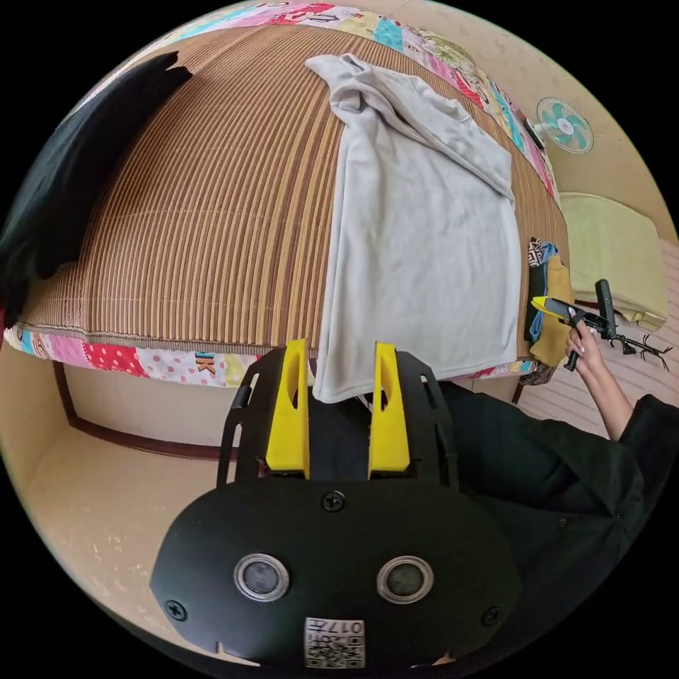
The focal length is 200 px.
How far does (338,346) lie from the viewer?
0.723 feet

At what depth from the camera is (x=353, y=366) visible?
0.771 feet

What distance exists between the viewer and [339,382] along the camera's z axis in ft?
0.747

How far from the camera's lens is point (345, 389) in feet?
0.760
